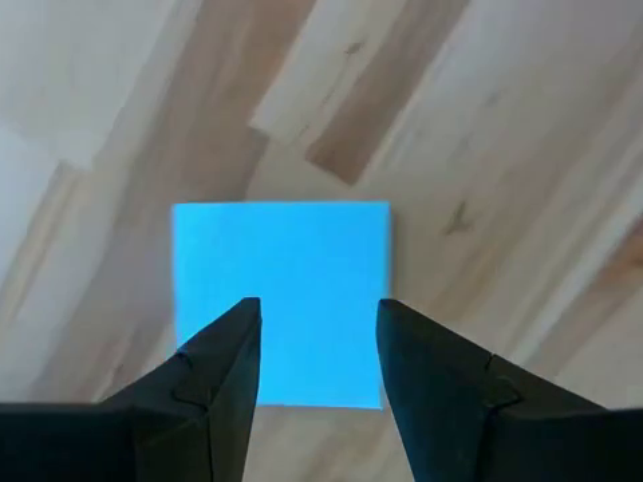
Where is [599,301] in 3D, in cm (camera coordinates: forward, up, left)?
(16.0, -2.2, -9.8)

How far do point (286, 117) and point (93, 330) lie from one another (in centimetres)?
11.1

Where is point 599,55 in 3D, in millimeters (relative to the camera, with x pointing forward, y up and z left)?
(148, 60, -90)

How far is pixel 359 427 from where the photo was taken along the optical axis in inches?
6.62

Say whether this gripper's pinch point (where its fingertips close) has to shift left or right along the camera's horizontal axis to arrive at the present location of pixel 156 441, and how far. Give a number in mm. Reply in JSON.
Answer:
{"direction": "left", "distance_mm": 16}

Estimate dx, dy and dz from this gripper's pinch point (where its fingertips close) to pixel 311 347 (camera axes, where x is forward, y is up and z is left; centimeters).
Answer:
(4.8, -1.9, 0.5)

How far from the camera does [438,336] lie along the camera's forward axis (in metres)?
0.09

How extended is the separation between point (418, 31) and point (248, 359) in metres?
0.12

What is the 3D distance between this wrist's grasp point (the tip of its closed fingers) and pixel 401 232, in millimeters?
59

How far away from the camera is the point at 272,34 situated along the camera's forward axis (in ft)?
0.48

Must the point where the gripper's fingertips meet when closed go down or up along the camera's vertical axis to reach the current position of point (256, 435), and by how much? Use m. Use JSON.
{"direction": "down", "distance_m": 0.057}

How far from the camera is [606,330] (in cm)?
16.2

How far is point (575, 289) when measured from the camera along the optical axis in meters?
0.16

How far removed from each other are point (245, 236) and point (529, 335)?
10.9 centimetres

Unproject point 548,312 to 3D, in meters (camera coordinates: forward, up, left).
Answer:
(0.161, -0.026, -0.081)

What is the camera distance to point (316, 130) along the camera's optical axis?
152 mm

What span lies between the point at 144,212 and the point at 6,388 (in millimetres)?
97

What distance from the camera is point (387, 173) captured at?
15.4 centimetres

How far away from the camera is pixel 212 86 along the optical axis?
5.88 inches

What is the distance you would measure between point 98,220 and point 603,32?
184 mm

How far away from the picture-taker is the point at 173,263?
159 millimetres
